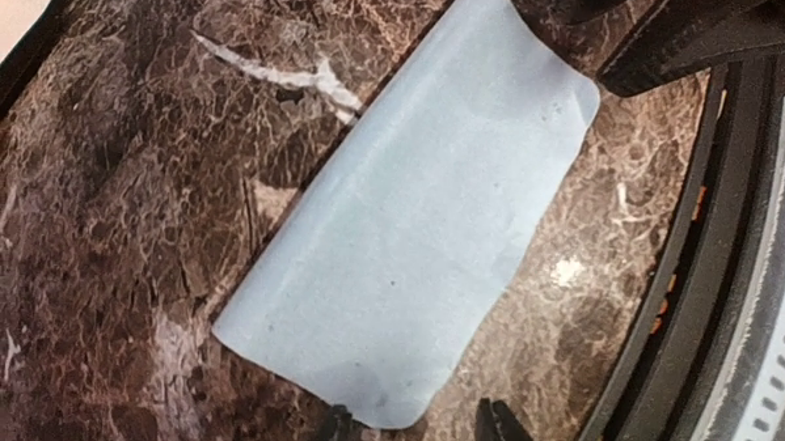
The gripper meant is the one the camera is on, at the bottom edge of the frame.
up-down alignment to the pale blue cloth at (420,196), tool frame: up: 0.029 meters
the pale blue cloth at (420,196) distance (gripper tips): 0.065 meters
